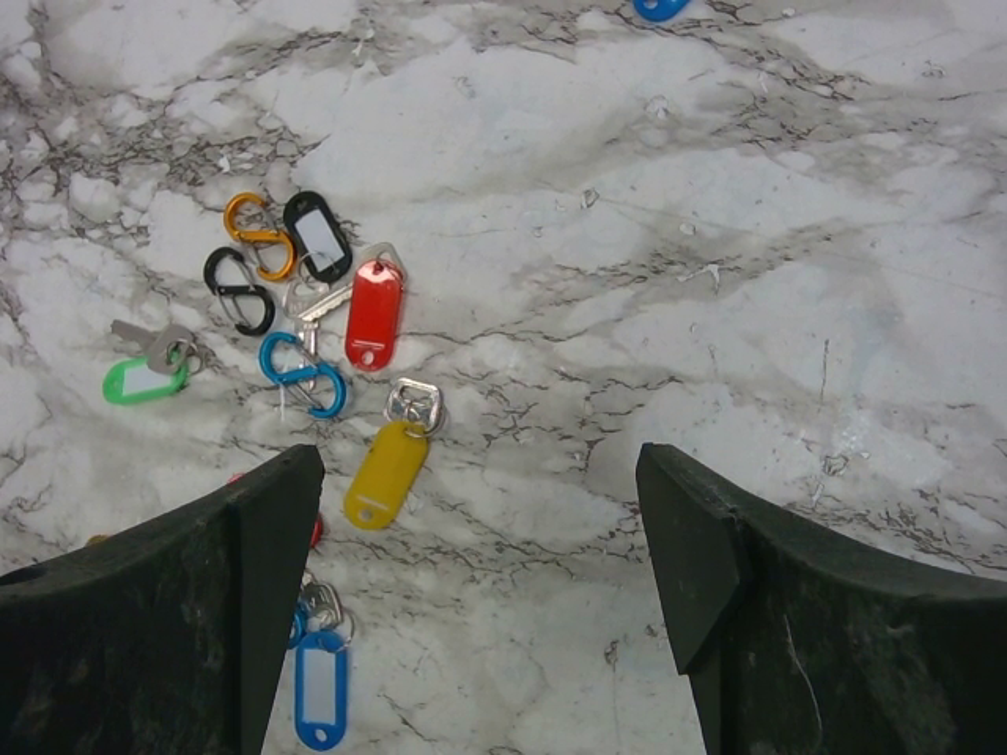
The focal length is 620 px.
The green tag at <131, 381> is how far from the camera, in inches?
about 11.9 inches

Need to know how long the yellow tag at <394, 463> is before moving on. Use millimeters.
about 48 millimeters

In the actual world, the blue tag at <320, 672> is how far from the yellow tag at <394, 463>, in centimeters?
about 9.4 centimeters

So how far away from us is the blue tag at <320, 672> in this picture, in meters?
about 0.257 meters

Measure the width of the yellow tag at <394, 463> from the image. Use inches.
about 0.9 inches

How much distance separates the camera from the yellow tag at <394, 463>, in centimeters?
about 25.3 centimeters

